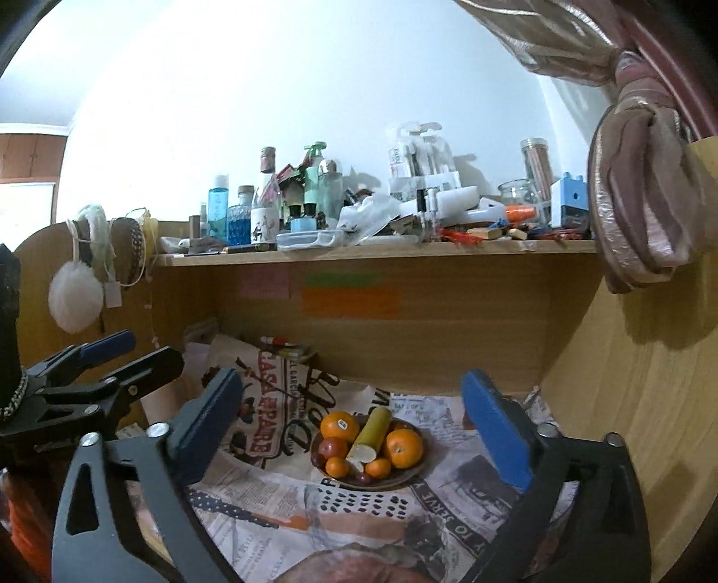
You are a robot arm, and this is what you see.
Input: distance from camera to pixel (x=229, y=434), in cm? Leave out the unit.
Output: 45.4
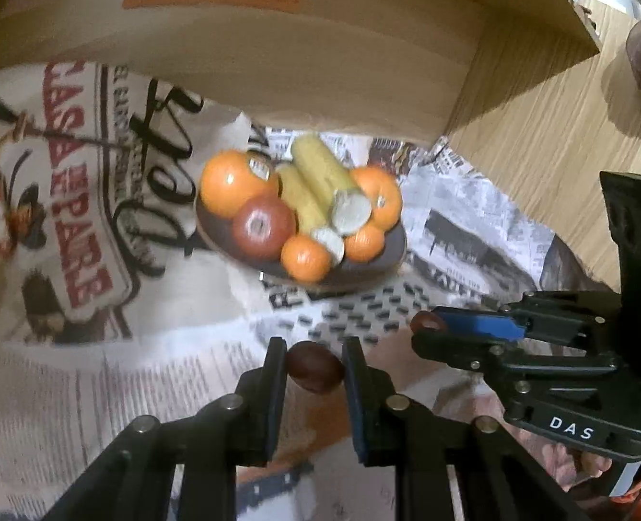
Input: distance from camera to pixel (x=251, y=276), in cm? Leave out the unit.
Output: 21.7
